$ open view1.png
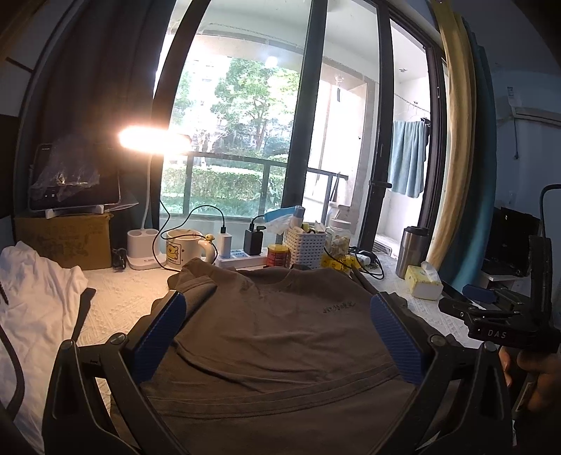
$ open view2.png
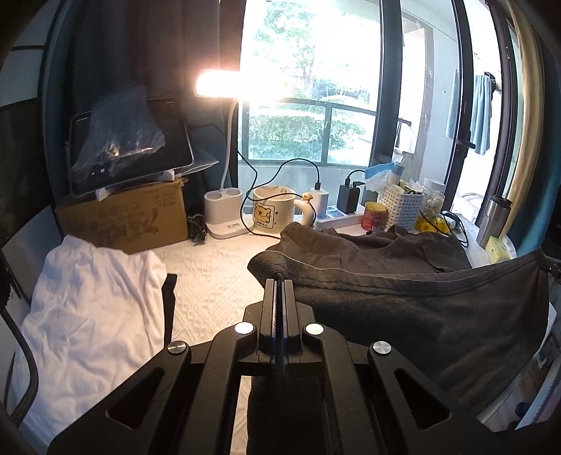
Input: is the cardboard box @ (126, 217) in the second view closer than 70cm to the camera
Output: yes
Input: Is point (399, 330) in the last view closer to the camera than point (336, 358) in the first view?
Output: yes
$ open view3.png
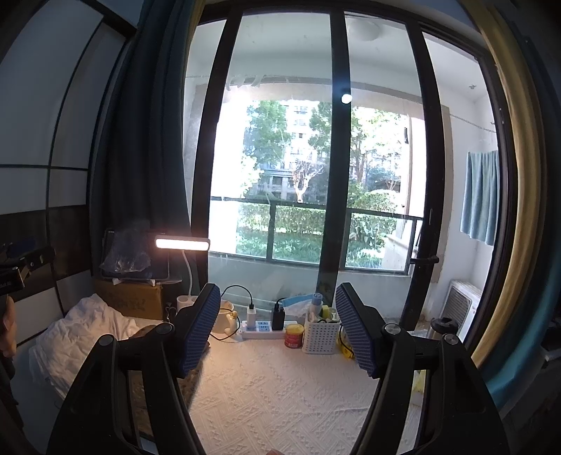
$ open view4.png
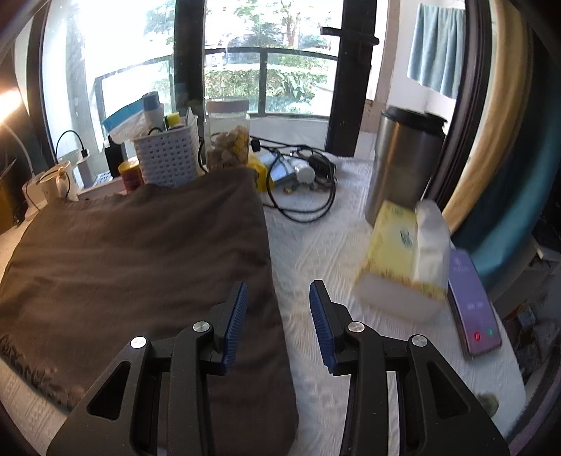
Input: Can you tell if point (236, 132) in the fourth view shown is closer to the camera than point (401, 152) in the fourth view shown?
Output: no
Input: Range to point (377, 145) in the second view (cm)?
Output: 56
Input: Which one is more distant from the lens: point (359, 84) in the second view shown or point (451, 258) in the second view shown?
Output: point (359, 84) in the second view shown
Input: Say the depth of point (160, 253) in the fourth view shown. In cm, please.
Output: 22
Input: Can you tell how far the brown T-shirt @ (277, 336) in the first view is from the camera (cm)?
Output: 32
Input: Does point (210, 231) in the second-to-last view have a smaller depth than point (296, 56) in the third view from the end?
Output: no
